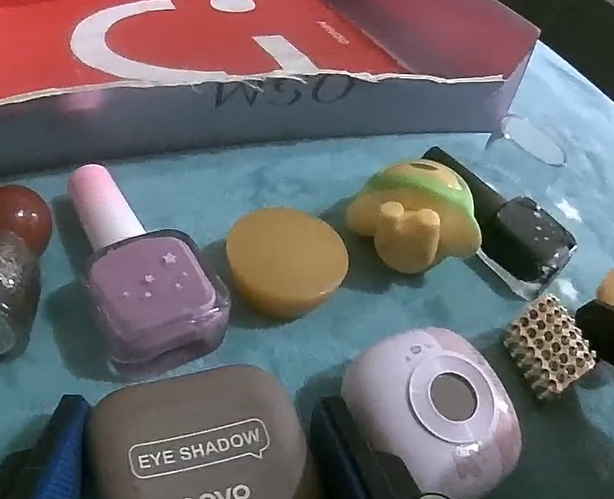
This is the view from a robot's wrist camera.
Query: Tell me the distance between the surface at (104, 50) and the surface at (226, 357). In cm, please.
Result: approx. 20.3cm
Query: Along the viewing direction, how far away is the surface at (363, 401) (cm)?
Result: approx. 12.1cm
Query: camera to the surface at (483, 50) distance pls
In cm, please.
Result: approx. 27.6cm
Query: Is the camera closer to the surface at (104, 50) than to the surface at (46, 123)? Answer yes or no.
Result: no
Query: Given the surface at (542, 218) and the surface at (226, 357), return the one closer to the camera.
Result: the surface at (226, 357)
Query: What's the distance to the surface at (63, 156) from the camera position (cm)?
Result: approx. 17.0cm
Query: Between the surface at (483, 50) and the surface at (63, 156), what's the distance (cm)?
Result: approx. 24.1cm
